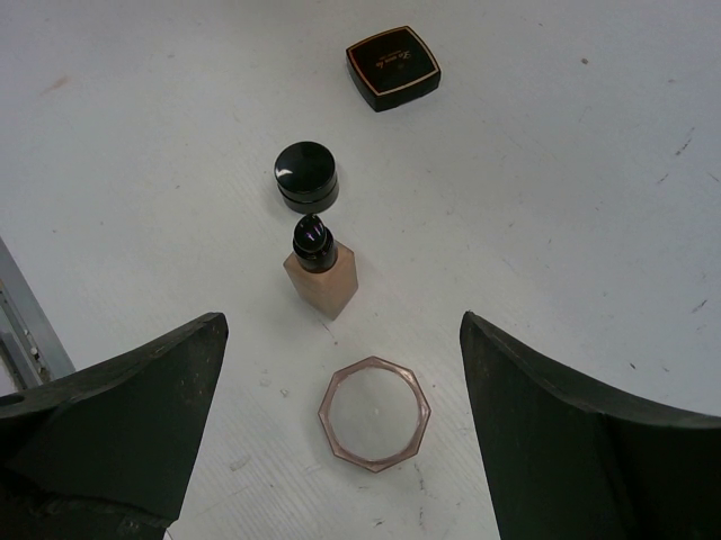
distance from camera to pixel (78, 457)? Reply in plain English. About 7.3 cm.
Of pixel (611, 507) and pixel (441, 451), which has the smaller depth? Reply in plain English. Pixel (611, 507) is nearer.
Tell me whether pixel (67, 200) is closer to the camera than pixel (320, 357). Yes or no? No
